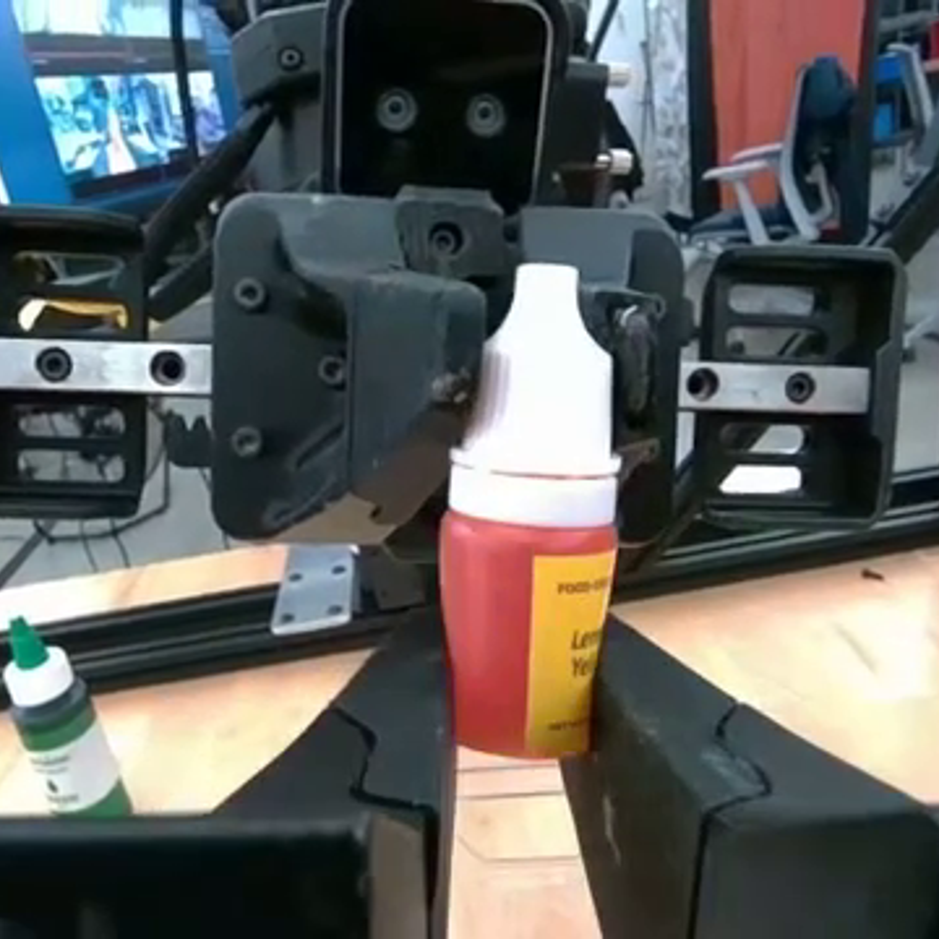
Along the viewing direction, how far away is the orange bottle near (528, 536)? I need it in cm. Approx. 8.3 cm
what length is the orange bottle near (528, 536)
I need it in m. Approx. 0.050 m
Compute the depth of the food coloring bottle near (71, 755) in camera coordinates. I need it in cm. Approx. 37.8 cm
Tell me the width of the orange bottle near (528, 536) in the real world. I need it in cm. Approx. 1.7 cm
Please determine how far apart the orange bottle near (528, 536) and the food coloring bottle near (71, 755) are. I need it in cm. Approx. 35.9 cm
